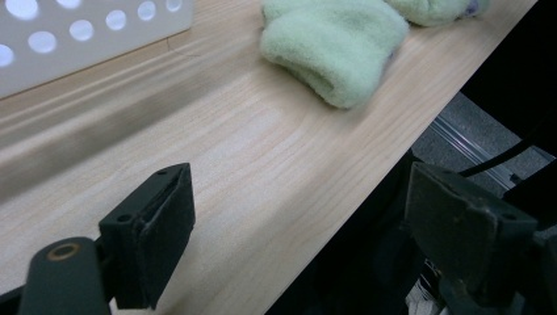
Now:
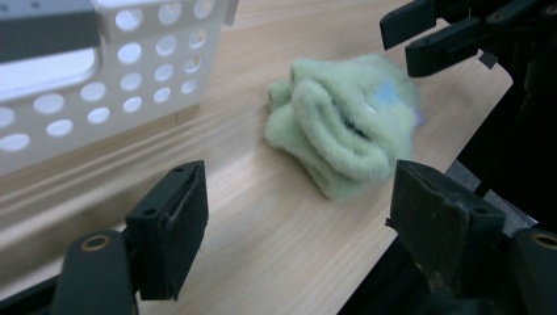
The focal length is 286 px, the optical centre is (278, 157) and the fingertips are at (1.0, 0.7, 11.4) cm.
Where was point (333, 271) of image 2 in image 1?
[342, 180]
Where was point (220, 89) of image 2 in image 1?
[212, 15]
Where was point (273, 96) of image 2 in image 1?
[266, 12]
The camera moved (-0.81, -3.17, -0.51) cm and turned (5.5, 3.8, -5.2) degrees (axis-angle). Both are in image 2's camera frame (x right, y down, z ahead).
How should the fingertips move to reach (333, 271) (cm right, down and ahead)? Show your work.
Same point in image 1: (342, 180)
Lens distortion: small
With the camera's turn undone = (342, 180) rotated by (-5.5, -3.8, 5.2) degrees = (319, 212)
Parallax in y = 212 - 271 = -59 px
Pixels from centre = 212 - 157 = 55 px
Depth = (focal length * move down - pixels from centre * move ahead) / parallax = (286 * (-3.17) - 55 * (-0.51)) / (-59) = (-906.62 - (-28.05)) / (-59) = -878.57 / (-59) = 14.9 cm
Right of the camera = (x - centre x) * depth / focal length = (333 - 278) * 14.9 / 286 = 2.9 cm
Down from the camera = (y - centre y) * depth / focal length = (271 - 157) * 14.9 / 286 = 5.9 cm
From the fingertips = (right, down, depth) - fingertips = (2.9, 5.9, 14.9) - (1.0, 0.7, 11.4) = (1.9, 5.2, 3.5) cm
Between the fingers? no
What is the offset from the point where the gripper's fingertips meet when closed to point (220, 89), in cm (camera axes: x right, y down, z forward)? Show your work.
Same point in image 1: (212, 15)
Lens distortion: small
With the camera's turn undone = (212, 15) rotated by (-5.5, -3.8, 5.2) degrees = (207, 40)
Parallax in y = 40 - 89 = -49 px
Pixels from centre = 40 - 157 = -117 px
Depth = (focal length * move down - pixels from centre * move ahead) / parallax = (286 * (-3.17) - (-117) * (-0.51)) / (-49) = (-906.62 - 59.67) / (-49) = -966.29 / (-49) = 19.7 cm
Right of the camera = (x - centre x) * depth / focal length = (220 - 278) * 19.7 / 286 = -4.0 cm
Down from the camera = (y - centre y) * depth / focal length = (89 - 157) * 19.7 / 286 = -4.7 cm
From the fingertips = (right, down, depth) - fingertips = (-4.0, -4.7, 19.7) - (1.0, 0.7, 11.4) = (-5.0, -5.4, 8.3) cm
Between the fingers? no
